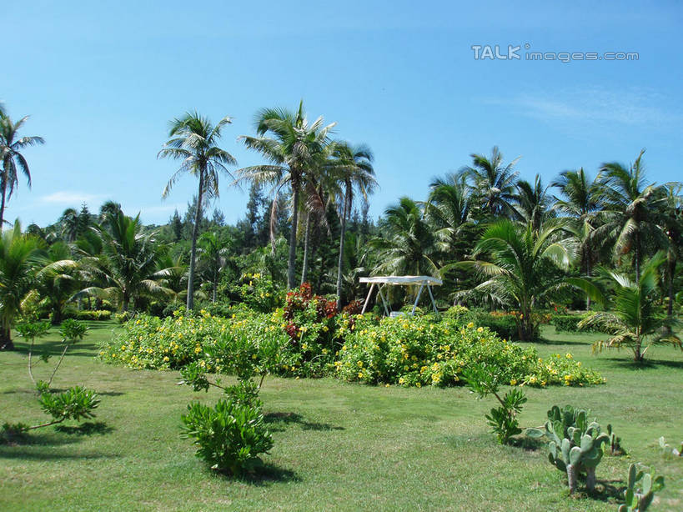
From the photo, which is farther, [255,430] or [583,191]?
[583,191]

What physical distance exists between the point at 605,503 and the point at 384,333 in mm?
6539

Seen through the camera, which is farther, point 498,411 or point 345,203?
point 345,203

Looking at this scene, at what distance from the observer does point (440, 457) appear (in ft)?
17.8

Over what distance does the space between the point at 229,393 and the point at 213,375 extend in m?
5.17

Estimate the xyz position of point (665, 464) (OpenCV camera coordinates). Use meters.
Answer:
(3.16, 2.03, 4.98)

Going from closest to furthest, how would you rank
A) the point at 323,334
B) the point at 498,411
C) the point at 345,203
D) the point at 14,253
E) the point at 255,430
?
the point at 255,430, the point at 498,411, the point at 323,334, the point at 14,253, the point at 345,203

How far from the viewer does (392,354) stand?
10141 millimetres

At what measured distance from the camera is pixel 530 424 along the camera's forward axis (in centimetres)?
668

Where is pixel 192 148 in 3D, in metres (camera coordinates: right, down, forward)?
(-7.01, -5.04, 24.08)

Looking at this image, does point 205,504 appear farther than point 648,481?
Yes

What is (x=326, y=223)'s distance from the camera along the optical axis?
27797 mm

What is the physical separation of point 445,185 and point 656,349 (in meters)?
16.6

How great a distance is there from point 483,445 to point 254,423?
2.66 meters

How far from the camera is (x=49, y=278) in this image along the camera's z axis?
1809 cm

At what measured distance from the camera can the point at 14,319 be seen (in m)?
15.0

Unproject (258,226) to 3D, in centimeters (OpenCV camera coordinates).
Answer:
(-1041, -370, 6397)

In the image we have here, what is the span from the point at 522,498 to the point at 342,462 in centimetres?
177

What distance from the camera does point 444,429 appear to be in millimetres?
6520

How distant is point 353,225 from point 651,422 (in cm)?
6117

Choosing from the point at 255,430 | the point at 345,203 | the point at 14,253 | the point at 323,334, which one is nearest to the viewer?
the point at 255,430

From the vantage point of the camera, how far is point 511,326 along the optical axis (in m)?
18.5

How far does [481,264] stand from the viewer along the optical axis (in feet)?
64.1
